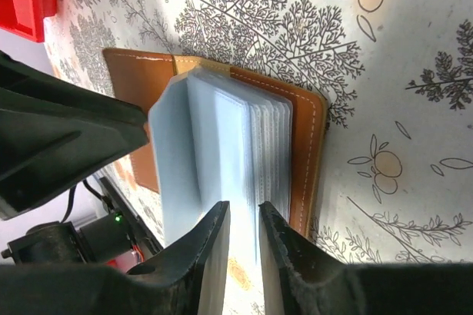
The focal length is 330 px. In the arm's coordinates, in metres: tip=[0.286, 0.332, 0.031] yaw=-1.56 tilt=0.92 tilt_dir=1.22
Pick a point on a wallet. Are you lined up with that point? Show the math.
Wallet: at (141, 71)
Going straight down, the gripper lands at: (245, 206)
Gap right in the picture ≈ -0.114 m
Gap up in the picture ≈ 0.033 m
Picture right, in the arm's axes = (cos(yaw), sin(yaw)) = (cos(-1.56), sin(-1.56)) = (0.011, -1.000)
Picture up, in the arm's axes = (-sin(yaw), cos(yaw)) = (1.000, 0.011)
Move = gap right · picture right + gap up · picture up = -0.114 · (0.011, -1.000) + 0.033 · (1.000, 0.011) = (0.032, 0.114) m
New position = tip + move = (0.286, 0.332) + (0.032, 0.114) = (0.318, 0.446) m
Length of the move = √(0.032² + 0.114²) = 0.118 m
Lined up (within 0.02 m)? 0.118 ≥ 0.02, so no
